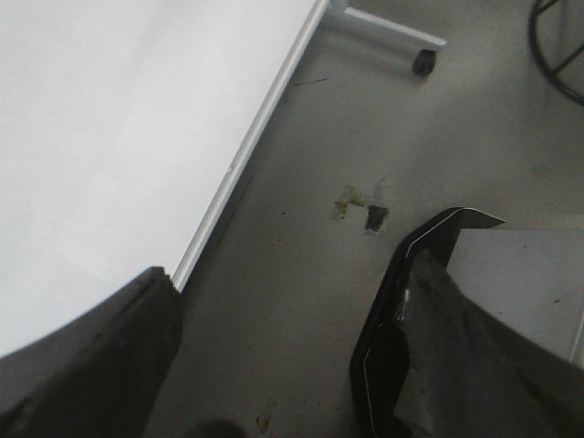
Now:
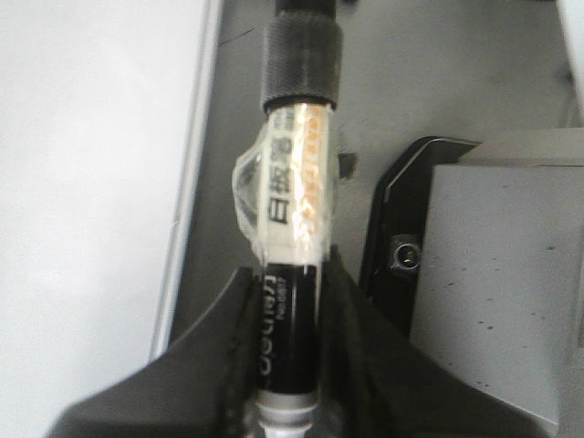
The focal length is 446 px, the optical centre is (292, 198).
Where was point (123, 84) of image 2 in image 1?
[227, 35]
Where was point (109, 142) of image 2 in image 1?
[204, 74]
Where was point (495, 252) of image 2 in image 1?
[504, 305]
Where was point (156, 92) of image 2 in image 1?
[248, 53]
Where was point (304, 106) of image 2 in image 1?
moved
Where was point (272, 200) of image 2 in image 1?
moved
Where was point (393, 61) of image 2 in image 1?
[442, 135]
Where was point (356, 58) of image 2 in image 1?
[408, 125]
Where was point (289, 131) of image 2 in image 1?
moved
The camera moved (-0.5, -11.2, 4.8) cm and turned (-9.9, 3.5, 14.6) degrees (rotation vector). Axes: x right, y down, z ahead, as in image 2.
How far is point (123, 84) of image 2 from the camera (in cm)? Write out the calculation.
Match in image 1: (227, 35)
Lens distortion: small
With the camera's turn undone = (227, 35) rotated by (9.9, -3.5, -14.6) degrees = (139, -33)
Shift in y = -33 - 84 = -117 px
Pixels from centre = -33 - 198 = -231 px
Depth = (focal length * move down - pixels from centre * move ahead) / shift = (446 * (-11.2) - (-231) * 4.8) / (-117) = (-4995.2 - (-1108.8)) / (-117) = -3886.4 / (-117) = 33.2 cm
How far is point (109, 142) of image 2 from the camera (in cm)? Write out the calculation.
Match in image 1: (204, 74)
Lens distortion: small
With the camera's turn undone = (204, 74) rotated by (9.9, -3.5, -14.6) degrees = (128, 17)
Shift in y = 17 - 142 = -125 px
Pixels from centre = 17 - 198 = -181 px
Depth = (focal length * move down - pixels from centre * move ahead) / shift = (446 * (-11.2) - (-181) * 4.8) / (-125) = (-4995.2 - (-868.8)) / (-125) = -4126.4 / (-125) = 33.0 cm
